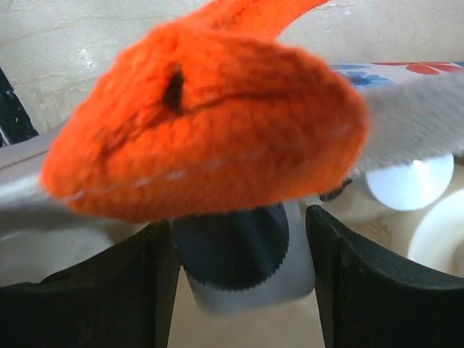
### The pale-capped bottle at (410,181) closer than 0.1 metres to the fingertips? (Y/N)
Y

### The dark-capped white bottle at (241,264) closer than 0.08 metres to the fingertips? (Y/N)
Y

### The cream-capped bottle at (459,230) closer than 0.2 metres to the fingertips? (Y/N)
Y

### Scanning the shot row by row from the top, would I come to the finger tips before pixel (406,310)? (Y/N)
Y

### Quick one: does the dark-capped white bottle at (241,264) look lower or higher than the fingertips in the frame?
lower

